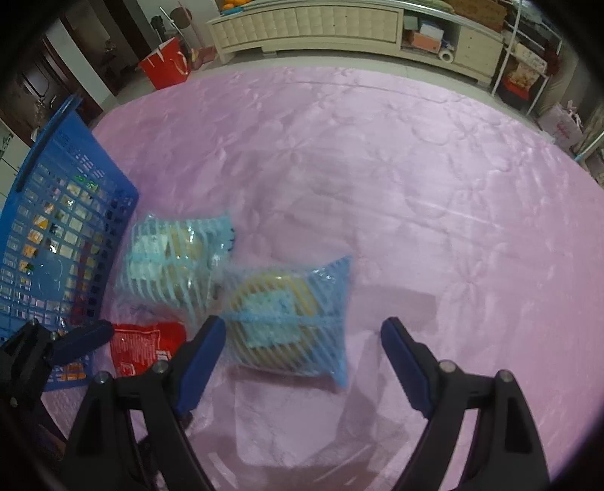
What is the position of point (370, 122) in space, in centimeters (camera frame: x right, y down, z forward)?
(5.7, -11.4, 16.5)

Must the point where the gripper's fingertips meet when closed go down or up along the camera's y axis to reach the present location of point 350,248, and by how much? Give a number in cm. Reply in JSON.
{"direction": "up", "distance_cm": 4.2}

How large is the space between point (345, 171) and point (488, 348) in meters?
0.15

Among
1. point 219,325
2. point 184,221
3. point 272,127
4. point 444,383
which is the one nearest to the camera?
point 444,383

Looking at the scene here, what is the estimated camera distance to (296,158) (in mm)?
162

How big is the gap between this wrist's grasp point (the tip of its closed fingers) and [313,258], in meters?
0.04

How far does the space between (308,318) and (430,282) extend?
0.251 feet

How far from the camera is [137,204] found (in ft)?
0.57

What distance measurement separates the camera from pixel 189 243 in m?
0.12

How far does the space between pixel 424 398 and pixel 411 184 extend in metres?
0.13

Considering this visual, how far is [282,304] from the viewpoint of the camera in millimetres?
108

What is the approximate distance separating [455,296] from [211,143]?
0.751ft

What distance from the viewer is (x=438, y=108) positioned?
0.538 feet

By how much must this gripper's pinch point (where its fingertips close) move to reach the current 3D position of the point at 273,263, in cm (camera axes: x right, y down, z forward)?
(-1.9, -3.3, 0.9)

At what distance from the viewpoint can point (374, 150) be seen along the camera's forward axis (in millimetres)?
155

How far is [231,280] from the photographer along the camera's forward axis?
0.12 m

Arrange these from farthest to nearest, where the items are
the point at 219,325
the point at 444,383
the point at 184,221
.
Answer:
the point at 184,221 > the point at 219,325 > the point at 444,383

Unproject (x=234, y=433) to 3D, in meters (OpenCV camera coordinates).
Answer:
(-0.042, 0.109, 0.108)

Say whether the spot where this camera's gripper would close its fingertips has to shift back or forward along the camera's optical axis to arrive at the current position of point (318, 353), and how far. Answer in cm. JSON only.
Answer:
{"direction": "back", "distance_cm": 2.7}

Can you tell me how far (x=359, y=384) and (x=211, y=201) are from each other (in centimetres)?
15.8

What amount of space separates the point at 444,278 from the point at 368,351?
63 mm

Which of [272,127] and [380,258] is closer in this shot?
[380,258]

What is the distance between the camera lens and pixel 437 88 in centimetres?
17.4

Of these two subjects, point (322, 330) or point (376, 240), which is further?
point (376, 240)

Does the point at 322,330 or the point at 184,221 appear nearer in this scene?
the point at 322,330

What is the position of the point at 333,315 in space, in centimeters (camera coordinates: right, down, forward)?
(1.5, 2.8, 10.7)

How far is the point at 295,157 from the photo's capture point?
16.2 cm
